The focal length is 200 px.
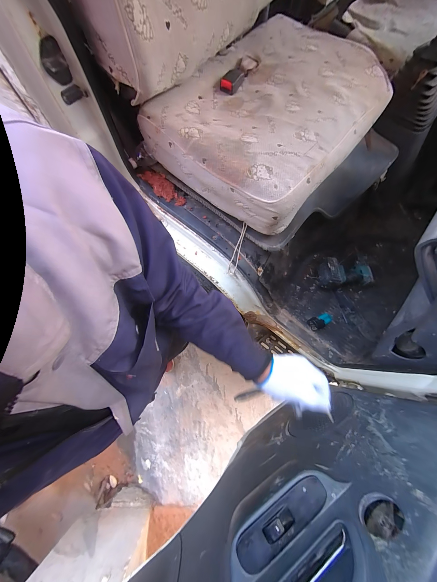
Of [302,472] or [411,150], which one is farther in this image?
[411,150]

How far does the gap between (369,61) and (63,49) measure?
813 mm

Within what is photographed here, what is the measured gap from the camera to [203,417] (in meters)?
1.227

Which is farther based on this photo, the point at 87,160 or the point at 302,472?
the point at 302,472

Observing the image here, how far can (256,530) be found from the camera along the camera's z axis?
0.915 ft

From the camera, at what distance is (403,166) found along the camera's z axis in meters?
0.734

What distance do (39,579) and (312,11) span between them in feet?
7.424

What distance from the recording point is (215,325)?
0.385 meters

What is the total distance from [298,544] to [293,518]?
2.3 cm

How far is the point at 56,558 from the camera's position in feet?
2.551

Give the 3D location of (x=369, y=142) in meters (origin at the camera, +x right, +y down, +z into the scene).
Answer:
(0.512, -0.502, 0.688)

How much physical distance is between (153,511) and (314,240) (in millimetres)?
1510

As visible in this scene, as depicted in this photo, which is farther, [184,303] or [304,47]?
[304,47]

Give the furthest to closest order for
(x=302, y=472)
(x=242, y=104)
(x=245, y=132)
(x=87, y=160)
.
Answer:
(x=242, y=104) > (x=245, y=132) > (x=302, y=472) > (x=87, y=160)

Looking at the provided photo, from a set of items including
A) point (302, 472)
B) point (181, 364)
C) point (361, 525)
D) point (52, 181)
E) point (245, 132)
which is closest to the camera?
point (52, 181)

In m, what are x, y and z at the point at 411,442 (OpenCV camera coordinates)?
(0.287, 0.226, 0.303)

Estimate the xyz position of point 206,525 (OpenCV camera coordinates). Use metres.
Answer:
(-0.024, 0.465, 0.404)

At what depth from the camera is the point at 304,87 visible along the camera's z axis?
582mm

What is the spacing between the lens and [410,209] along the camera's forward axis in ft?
3.162

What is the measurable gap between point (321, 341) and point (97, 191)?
2.803 ft

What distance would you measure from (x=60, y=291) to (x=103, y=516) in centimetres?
139.4

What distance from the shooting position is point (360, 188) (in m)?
0.711

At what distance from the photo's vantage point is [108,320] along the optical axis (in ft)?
0.679
